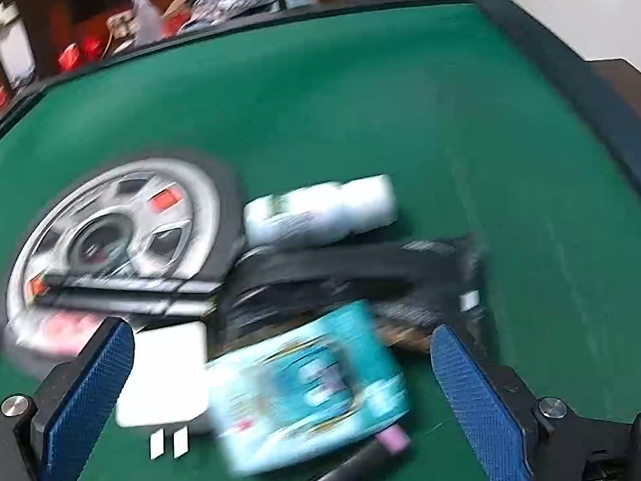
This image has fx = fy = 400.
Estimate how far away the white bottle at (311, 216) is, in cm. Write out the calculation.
Real size: about 8.5 cm
Endpoints: (244, 231), (395, 198)
Size in the image = sqrt((395 - 244)^2 + (231 - 198)^2) = 155 px
Distance = focal length * real size / size in the image = 400 * 8.5 / 155 = 21.9 cm
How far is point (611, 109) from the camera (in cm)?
25.1
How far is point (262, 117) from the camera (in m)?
0.360
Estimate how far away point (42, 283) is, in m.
0.244
